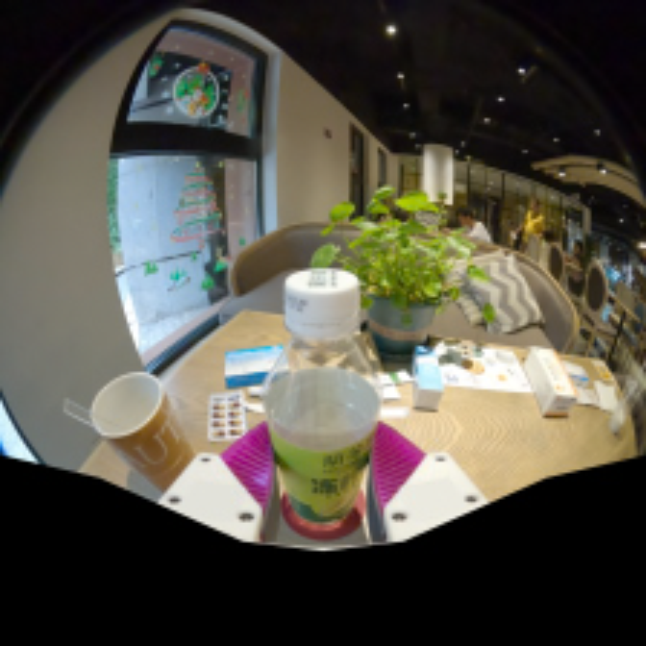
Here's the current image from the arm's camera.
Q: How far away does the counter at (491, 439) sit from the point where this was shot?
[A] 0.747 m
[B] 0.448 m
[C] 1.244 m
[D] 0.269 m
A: D
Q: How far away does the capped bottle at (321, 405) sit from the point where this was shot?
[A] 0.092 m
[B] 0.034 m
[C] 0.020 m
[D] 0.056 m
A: A
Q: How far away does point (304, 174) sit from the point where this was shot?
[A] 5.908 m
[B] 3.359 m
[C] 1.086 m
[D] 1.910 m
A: D
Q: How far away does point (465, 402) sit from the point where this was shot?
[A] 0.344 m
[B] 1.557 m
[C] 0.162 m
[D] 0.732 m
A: A
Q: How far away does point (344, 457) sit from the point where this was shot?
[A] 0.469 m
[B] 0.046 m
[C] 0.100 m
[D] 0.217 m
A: C
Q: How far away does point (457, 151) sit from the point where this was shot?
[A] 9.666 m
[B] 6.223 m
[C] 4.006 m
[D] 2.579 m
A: C
